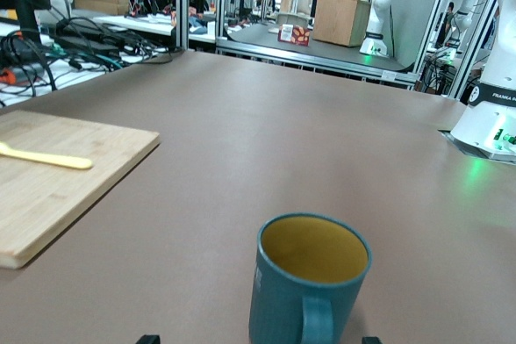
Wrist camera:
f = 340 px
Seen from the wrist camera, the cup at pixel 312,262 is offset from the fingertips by 3.4 centimeters right.
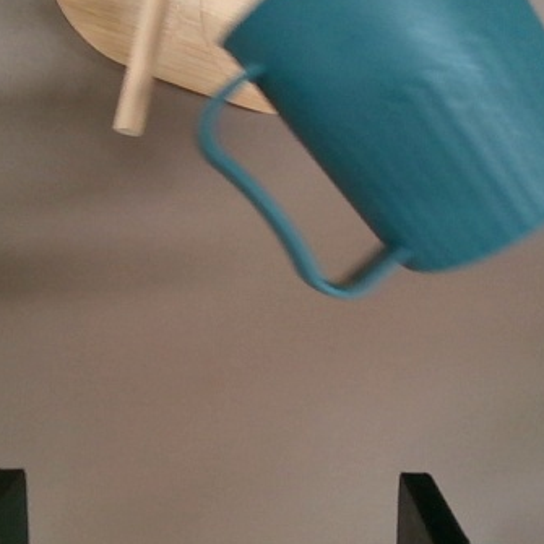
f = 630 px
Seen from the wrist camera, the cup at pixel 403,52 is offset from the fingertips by 4.8 centimeters right.
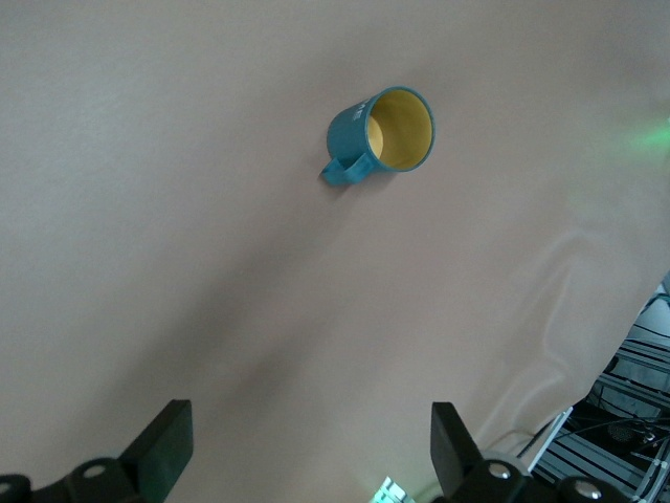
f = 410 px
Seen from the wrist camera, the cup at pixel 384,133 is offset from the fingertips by 6.2 centimeters right.
